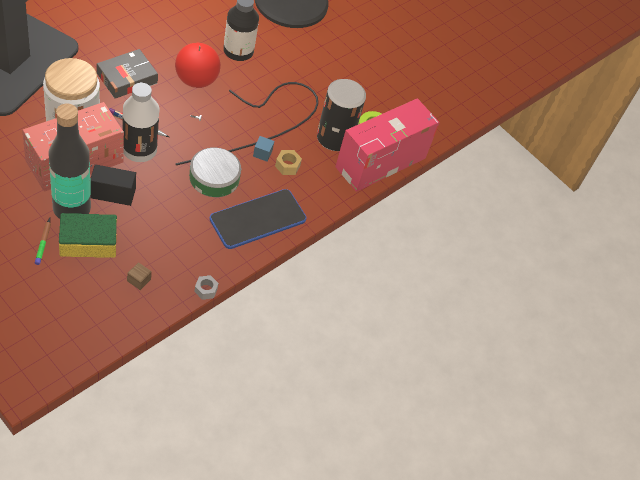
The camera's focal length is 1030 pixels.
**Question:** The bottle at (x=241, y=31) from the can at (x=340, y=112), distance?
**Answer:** 0.3 m

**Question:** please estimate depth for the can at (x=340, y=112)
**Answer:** 1.7 m

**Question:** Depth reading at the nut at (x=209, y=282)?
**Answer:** 1.6 m

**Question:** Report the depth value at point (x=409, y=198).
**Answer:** 2.7 m

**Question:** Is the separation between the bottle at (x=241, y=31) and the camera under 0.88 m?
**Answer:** no

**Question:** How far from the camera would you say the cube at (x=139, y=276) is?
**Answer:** 1.6 m

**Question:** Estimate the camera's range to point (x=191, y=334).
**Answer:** 2.3 m

